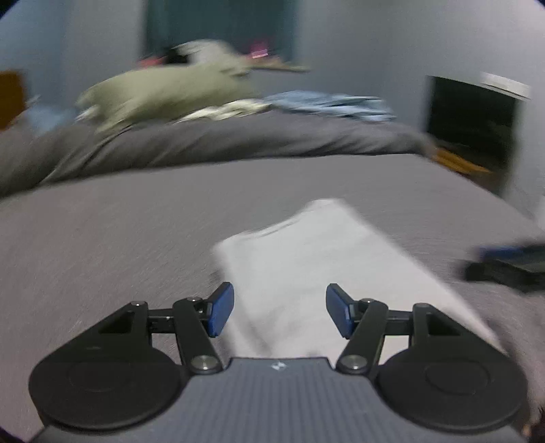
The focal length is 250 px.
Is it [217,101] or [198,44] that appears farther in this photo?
[198,44]

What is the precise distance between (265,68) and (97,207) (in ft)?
7.515

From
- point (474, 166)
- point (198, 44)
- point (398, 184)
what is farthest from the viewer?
point (198, 44)

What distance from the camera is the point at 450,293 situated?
261mm

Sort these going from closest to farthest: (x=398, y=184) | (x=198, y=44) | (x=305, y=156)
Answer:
(x=398, y=184)
(x=305, y=156)
(x=198, y=44)

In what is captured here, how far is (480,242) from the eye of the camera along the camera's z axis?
36.6cm

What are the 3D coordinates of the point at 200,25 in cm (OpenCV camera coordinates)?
(-75.6, -198.8, 174.7)

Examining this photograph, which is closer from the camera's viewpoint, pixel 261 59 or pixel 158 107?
pixel 158 107

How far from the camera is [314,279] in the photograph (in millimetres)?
286

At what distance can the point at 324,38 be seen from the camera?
2016 millimetres

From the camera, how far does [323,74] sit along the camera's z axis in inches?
87.51

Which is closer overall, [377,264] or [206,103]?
[377,264]

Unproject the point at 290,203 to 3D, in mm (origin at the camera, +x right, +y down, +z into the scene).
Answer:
(24, -55, 516)

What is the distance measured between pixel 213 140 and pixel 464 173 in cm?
146.1

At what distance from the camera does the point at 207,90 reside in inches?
34.68

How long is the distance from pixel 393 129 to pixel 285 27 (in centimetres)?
207.4

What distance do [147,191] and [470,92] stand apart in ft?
6.347

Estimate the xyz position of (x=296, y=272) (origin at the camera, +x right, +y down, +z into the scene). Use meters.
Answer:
(0.022, 0.050, 0.296)

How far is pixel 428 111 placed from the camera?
1.535 m

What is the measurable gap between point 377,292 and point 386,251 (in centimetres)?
8.7

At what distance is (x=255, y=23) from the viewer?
1.951m

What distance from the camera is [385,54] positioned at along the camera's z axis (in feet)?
6.627

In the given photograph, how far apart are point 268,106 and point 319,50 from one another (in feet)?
5.434
